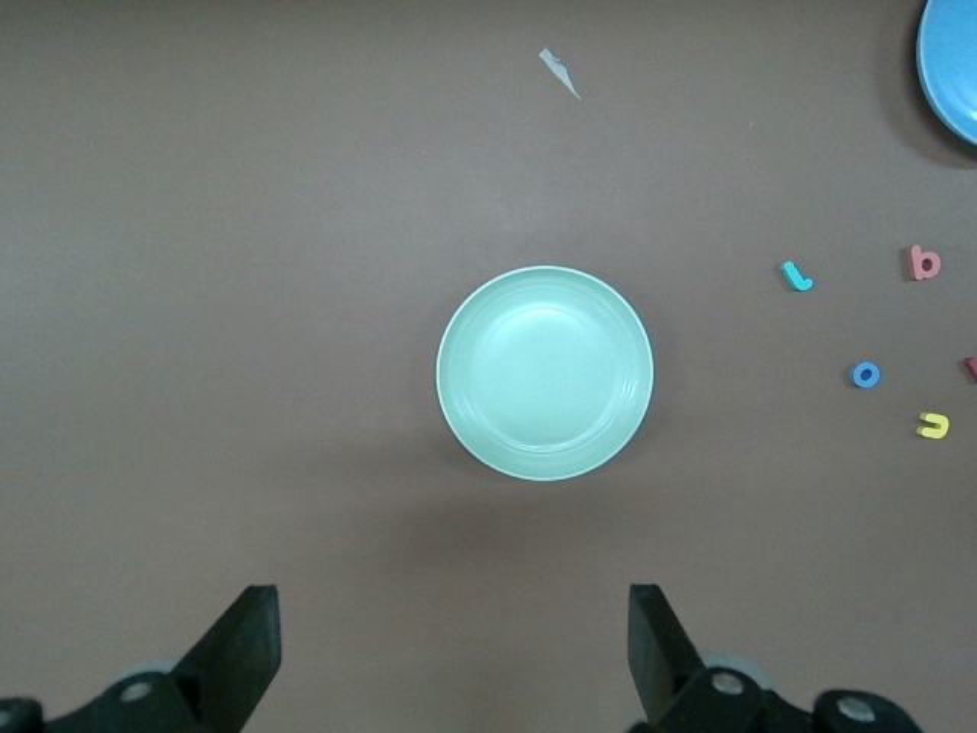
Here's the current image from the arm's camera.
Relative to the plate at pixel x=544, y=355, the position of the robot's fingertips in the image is lower.
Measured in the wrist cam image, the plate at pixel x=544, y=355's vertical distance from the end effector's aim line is 1.7 inches up.
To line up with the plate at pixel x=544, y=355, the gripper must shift right.
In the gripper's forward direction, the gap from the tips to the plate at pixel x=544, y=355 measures 15.7 inches.
